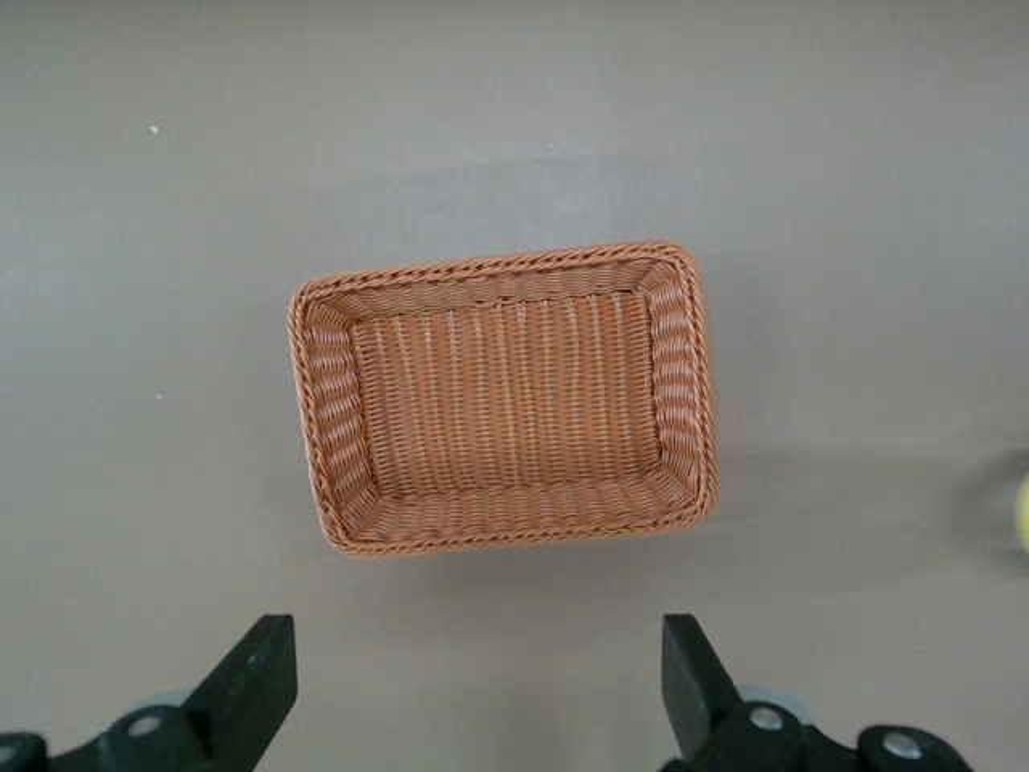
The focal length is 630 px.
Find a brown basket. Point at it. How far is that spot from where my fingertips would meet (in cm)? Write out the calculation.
Where the fingertips would meet: pixel (480, 628), depth ≈ 16.4 cm
Brown basket: pixel (512, 398), depth ≈ 57.9 cm
Ahead = object depth - fingertip depth = 57.9 - 16.4 = 41.5 cm
Right of the fingertips ≈ 0.3 cm
Down from the fingertips ≈ -5.8 cm
Total distance = sqrt(ahead^2 + right^2 + down^2) = sqrt(41.5^2 + 0.3^2 + (-5.8)^2) = 41.9 cm
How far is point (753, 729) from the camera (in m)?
0.101
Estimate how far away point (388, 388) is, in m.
0.579
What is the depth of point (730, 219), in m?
0.558
